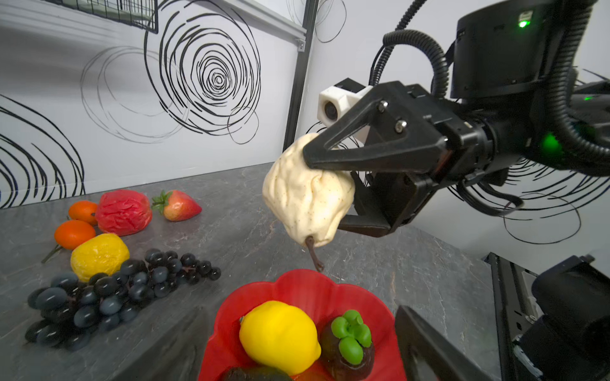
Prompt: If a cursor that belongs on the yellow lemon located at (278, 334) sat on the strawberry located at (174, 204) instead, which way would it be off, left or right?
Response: Left.

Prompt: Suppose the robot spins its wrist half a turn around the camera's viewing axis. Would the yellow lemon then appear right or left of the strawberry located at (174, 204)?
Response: Left.

